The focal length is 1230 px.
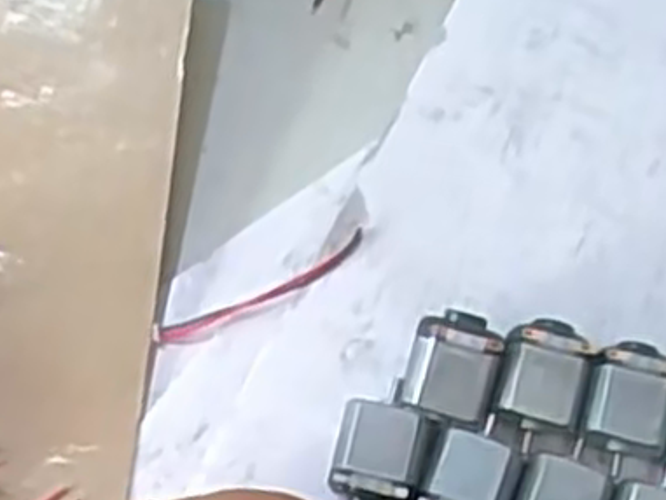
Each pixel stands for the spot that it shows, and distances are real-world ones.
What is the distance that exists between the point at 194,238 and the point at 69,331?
37mm

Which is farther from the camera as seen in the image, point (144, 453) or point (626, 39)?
point (626, 39)

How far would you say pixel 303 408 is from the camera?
278mm

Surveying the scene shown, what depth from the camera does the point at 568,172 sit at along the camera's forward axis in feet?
0.970

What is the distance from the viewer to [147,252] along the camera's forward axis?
28.8 cm

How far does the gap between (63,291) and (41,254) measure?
0.035 ft

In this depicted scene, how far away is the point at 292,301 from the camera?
0.286m

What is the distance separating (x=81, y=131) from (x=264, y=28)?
0.181 feet

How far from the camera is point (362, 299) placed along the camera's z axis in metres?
0.286

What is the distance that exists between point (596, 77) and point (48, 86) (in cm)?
13.4

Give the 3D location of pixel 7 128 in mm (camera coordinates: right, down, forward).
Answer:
(-78, -29, 298)

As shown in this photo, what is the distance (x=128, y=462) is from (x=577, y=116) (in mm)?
135

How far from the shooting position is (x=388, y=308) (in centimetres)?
28.4

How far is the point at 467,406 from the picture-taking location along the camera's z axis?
0.861ft

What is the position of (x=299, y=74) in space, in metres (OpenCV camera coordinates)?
(-0.008, -0.044, 0.311)

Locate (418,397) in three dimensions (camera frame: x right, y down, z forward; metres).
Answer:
(0.018, 0.032, 0.263)

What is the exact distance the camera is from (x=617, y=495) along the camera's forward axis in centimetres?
25.8

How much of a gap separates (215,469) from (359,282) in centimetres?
5.4

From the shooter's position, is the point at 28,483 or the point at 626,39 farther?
the point at 626,39

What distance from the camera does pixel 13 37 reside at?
0.303 m
